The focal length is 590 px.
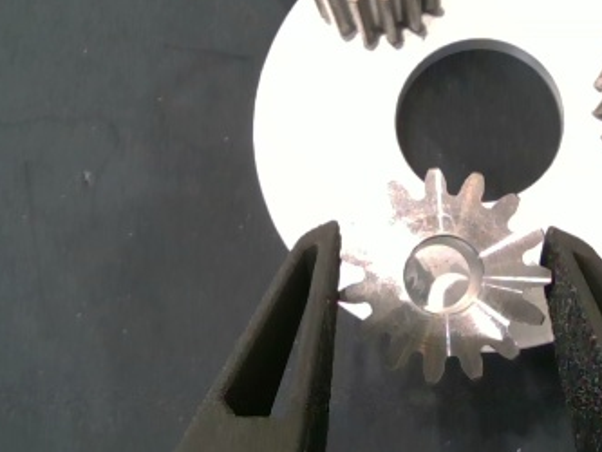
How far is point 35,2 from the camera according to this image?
0.222 meters

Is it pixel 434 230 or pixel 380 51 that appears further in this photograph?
pixel 380 51

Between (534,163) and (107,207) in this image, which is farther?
(107,207)

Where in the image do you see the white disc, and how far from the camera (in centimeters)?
(338, 152), 18.4 centimeters

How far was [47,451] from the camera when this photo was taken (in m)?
0.197

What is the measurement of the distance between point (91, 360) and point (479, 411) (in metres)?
0.125

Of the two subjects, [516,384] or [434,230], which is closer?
[434,230]

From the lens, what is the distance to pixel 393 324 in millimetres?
109

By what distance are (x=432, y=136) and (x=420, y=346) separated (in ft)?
0.315

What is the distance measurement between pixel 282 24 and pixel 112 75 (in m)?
0.061

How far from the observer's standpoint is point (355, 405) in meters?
0.179

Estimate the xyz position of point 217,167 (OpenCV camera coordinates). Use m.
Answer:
(-0.026, -0.019, 0.199)

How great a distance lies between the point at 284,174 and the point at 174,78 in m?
0.053

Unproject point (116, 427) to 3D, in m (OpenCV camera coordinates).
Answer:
(-0.058, 0.064, 0.193)

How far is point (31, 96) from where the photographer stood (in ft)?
0.711

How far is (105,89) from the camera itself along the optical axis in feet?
0.693

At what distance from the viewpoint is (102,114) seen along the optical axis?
0.210 metres

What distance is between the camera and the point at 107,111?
0.689ft
